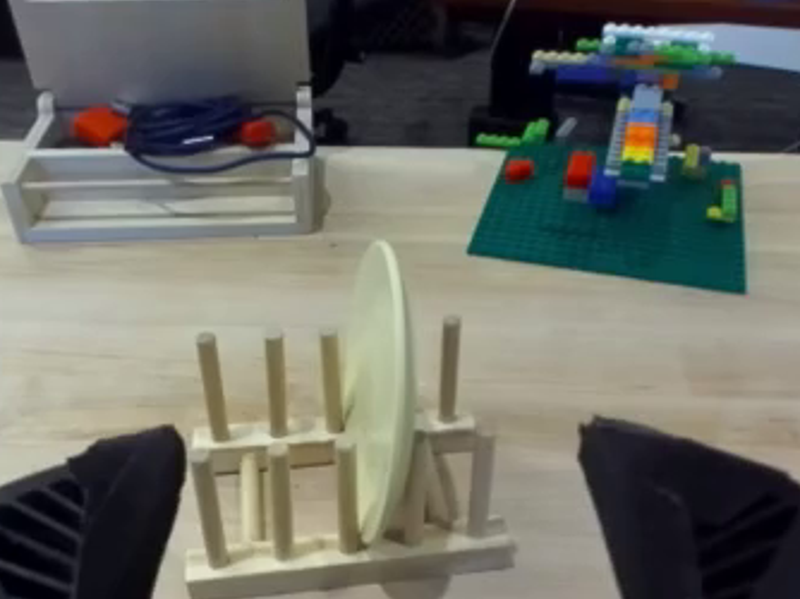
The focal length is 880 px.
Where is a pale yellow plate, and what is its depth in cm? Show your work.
Location: (379, 336)
Opposite edges: (380, 243), (380, 533)
Size in the image = 533 − 243 = 290 px
Real size ≈ 10.3 cm
Depth = focal length × real size / size in the image = 880 × 10.3 / 290 = 31.3 cm
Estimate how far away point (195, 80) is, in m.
0.584
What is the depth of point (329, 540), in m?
0.344
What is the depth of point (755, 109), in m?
2.552
